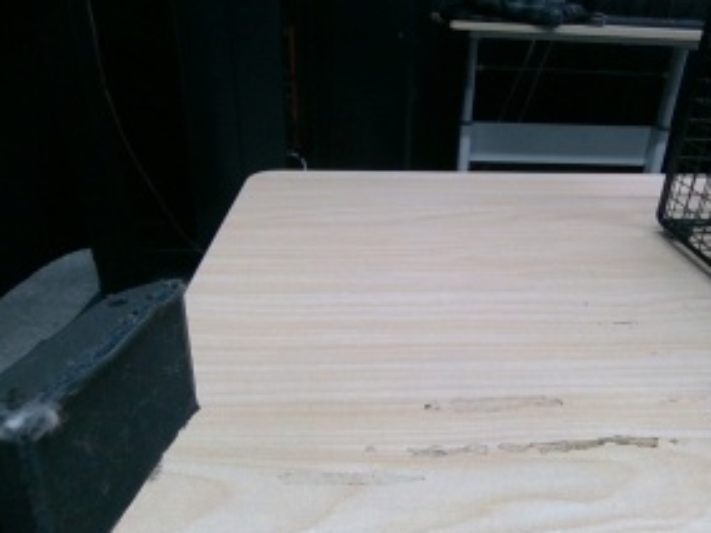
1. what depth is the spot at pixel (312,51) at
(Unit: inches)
69 inches.
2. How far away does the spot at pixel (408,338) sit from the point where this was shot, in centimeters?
26 centimeters.
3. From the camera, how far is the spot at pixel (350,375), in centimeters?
24 centimeters.
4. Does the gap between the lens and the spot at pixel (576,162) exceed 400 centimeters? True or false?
False.
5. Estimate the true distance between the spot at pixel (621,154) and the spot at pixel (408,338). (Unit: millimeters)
1789 millimeters.
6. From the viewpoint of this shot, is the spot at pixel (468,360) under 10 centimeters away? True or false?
False.
